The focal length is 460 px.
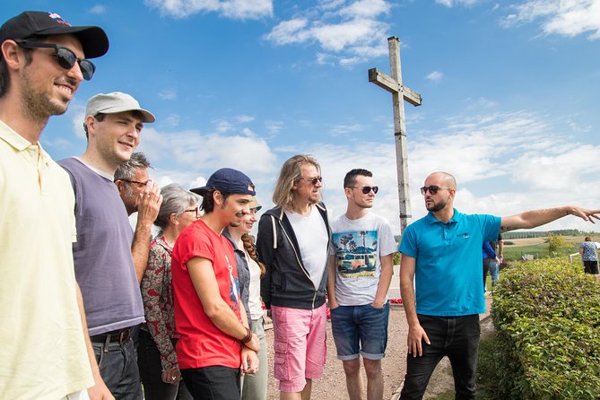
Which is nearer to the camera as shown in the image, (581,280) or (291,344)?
(291,344)

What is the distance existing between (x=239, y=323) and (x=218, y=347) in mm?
190

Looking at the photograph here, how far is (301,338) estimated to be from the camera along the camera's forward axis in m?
4.08

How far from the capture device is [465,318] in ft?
13.8

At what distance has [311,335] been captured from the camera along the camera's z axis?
4.23 meters

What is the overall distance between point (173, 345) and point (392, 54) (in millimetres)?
9566

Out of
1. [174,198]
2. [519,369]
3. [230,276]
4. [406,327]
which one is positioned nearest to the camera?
[230,276]

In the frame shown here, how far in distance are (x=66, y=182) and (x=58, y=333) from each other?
2.19 ft

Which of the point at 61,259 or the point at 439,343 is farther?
the point at 439,343

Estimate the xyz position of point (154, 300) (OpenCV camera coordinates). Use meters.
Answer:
(-1.01, 0.70, 3.20)

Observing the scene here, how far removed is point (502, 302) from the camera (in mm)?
5523

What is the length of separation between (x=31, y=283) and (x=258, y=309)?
2.69 m

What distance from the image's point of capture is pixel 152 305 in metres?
3.19

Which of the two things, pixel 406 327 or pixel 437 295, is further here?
pixel 406 327

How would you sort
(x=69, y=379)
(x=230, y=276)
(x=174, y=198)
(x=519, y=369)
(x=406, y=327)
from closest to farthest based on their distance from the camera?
(x=69, y=379)
(x=230, y=276)
(x=174, y=198)
(x=519, y=369)
(x=406, y=327)

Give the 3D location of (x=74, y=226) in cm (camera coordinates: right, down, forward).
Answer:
(-105, 12, 214)

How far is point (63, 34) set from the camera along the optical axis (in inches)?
76.0

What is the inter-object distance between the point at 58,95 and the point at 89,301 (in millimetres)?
1099

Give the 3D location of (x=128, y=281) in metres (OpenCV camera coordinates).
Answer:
(-0.95, 0.45, 2.54)

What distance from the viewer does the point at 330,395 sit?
580 centimetres

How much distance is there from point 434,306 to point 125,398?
109 inches

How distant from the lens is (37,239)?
1.68 m

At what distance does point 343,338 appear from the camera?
14.9 ft
